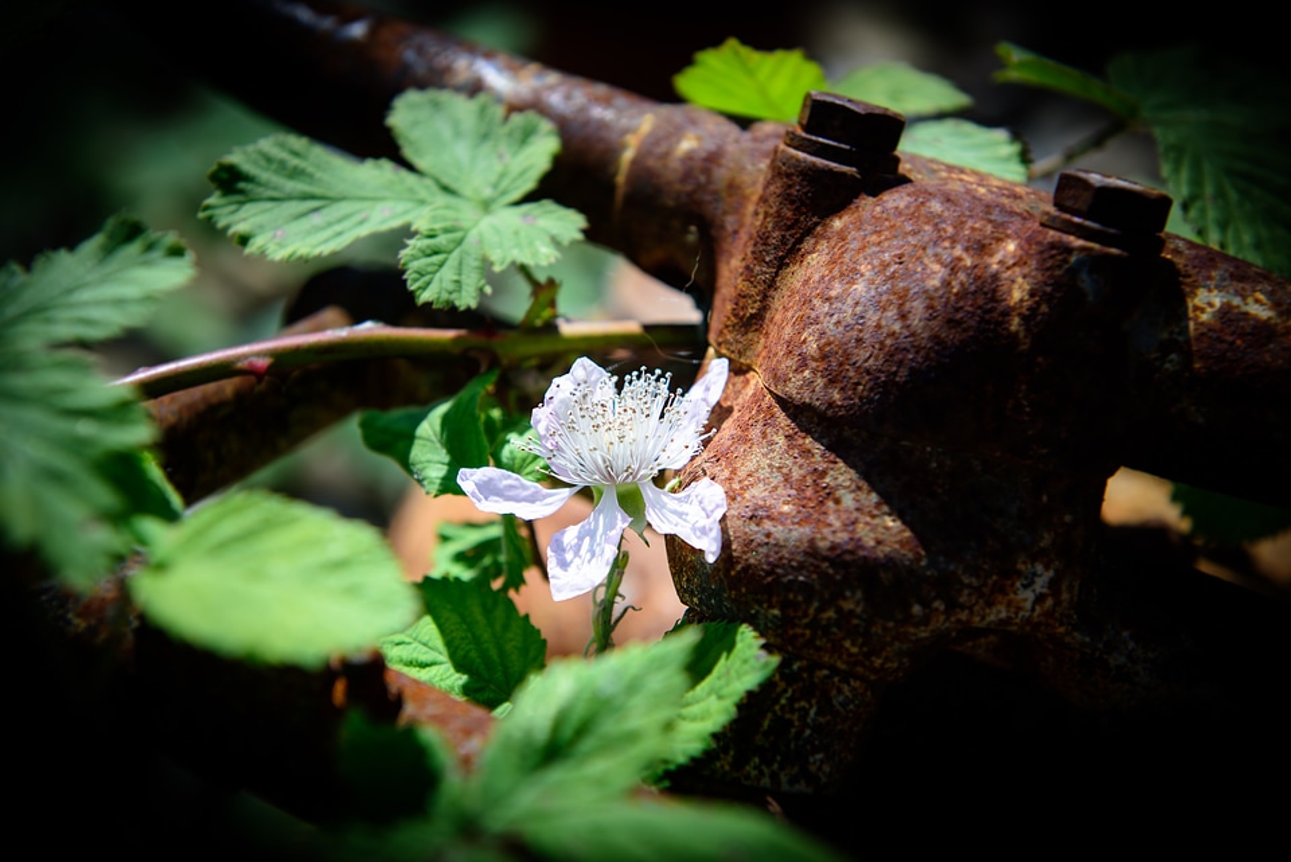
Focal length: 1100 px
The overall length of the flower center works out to 2.3cm.
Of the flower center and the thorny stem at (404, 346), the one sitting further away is the thorny stem.
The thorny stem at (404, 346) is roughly 0.4cm across.
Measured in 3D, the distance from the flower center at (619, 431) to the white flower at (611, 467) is 0.5cm.
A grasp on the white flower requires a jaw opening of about 3.5cm.
